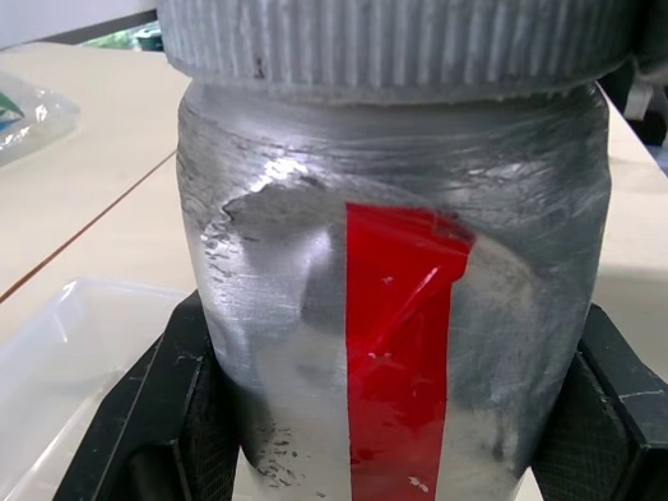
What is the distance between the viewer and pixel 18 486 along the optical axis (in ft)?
0.520

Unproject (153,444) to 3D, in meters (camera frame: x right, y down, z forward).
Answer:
(-0.020, 0.022, 0.056)

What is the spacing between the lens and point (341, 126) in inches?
2.10

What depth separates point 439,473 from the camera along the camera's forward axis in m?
0.067

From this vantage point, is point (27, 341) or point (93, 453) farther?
point (27, 341)

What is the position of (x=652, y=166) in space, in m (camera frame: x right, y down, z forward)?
(0.236, -0.063, 0.374)

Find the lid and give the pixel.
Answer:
[403, 9]

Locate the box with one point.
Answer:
(8, 404)

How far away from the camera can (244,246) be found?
0.058 metres

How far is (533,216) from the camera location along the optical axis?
0.183 feet

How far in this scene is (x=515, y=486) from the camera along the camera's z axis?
0.076m

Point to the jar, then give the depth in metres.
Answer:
[390, 367], 0.057 metres

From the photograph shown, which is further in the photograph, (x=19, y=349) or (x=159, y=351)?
(x=19, y=349)

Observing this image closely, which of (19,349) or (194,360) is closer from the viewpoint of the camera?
(194,360)

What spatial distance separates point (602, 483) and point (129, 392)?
0.196 feet

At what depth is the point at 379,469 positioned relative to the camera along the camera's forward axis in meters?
0.066

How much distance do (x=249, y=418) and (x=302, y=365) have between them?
0.051 feet

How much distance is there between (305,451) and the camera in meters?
0.067

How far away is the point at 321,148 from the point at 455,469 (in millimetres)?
46

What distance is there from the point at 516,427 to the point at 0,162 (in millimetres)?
408
